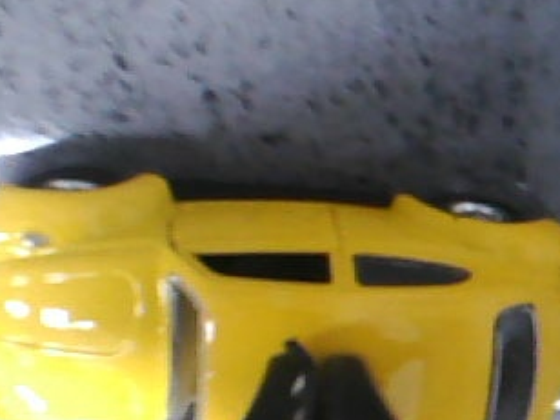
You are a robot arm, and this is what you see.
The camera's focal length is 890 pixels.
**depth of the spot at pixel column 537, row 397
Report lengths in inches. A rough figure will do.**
Roughly 5 inches from the viewpoint.

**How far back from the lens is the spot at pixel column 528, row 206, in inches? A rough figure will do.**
I'd say 6 inches.

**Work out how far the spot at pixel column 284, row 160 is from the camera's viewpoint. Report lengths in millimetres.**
About 160 millimetres from the camera.

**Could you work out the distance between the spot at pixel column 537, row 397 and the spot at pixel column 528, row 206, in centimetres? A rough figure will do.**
It comes to 4 centimetres.

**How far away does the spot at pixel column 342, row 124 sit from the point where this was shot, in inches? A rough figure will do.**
I'd say 6 inches.

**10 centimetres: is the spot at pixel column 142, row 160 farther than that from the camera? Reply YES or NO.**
YES

